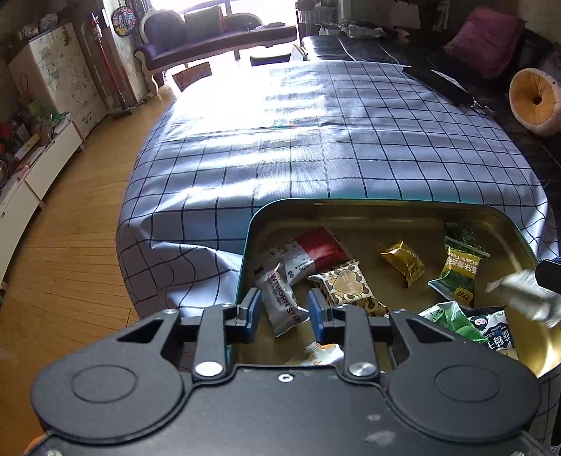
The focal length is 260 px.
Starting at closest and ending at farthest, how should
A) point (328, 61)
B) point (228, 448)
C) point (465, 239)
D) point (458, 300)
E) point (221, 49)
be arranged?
point (228, 448)
point (458, 300)
point (465, 239)
point (328, 61)
point (221, 49)

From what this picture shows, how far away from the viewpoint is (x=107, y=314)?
0.846 metres

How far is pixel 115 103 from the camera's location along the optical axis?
6.795ft

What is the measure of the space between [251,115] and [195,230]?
228 mm

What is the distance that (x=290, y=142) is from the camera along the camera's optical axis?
13.64 inches

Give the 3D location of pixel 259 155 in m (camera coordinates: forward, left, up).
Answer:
(0.336, 0.038, 0.099)

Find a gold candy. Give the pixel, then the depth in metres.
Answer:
[401,261], 0.227 metres

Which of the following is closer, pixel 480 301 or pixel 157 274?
pixel 480 301

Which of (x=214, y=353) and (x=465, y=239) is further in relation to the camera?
(x=465, y=239)

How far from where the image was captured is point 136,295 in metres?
0.317

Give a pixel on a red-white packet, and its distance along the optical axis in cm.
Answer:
(309, 253), 23.9 cm

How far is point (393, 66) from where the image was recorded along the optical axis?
1.630 ft

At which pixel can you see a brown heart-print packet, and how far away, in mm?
(347, 288), 204 mm

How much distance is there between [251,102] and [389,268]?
1.196 feet

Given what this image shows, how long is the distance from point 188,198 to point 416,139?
0.325m

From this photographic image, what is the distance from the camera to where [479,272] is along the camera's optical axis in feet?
0.731

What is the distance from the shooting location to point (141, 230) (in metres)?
0.283

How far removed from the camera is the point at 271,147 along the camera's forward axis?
0.344 meters

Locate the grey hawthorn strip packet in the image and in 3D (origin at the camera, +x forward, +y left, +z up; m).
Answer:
(281, 302), at (0.200, 0.005, -0.056)

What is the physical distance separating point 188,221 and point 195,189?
0.048m

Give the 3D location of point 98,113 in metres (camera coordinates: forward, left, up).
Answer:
(2.014, 1.995, 1.232)
